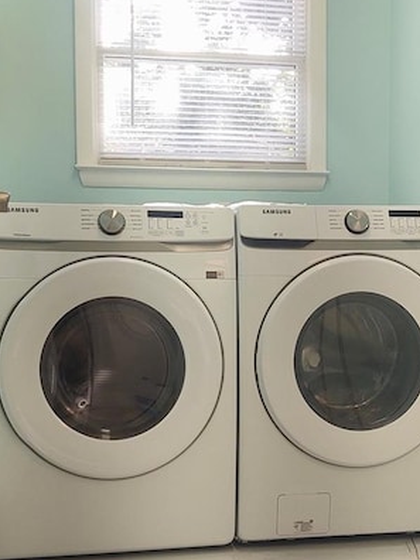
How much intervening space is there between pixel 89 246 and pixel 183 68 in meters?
1.27

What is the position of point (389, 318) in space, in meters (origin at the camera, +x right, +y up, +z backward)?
(0.49, -0.11, -2.21)

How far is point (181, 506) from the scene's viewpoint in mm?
2115

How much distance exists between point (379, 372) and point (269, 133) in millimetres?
1273

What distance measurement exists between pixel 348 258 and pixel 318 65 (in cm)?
125

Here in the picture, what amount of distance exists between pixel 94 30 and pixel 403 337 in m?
1.63

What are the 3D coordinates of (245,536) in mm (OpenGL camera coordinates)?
(95, -683, -2151)

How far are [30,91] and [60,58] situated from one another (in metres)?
0.16

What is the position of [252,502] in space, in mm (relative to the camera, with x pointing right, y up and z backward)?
(113, -590, -2145)

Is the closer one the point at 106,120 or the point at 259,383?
the point at 259,383

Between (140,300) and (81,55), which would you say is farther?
(81,55)

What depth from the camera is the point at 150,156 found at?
308 cm

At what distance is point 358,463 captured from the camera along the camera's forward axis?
2.14 m

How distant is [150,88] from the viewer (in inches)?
122

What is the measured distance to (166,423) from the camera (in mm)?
2059

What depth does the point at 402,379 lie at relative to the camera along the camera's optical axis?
7.24ft

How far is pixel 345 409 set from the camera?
2184 millimetres

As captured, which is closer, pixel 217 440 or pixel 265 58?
pixel 217 440

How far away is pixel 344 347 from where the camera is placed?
2199 mm

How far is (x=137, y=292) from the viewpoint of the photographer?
205 centimetres

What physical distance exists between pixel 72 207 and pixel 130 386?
1.58 ft
